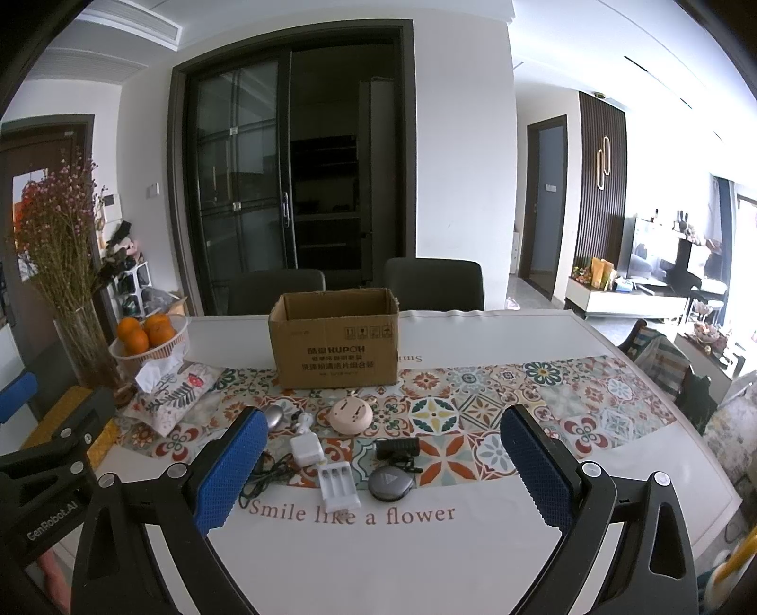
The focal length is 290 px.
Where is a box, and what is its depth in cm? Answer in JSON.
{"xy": [332, 338], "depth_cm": 50.4}
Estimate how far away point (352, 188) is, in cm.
173.1
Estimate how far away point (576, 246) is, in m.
2.315
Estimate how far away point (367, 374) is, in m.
0.549
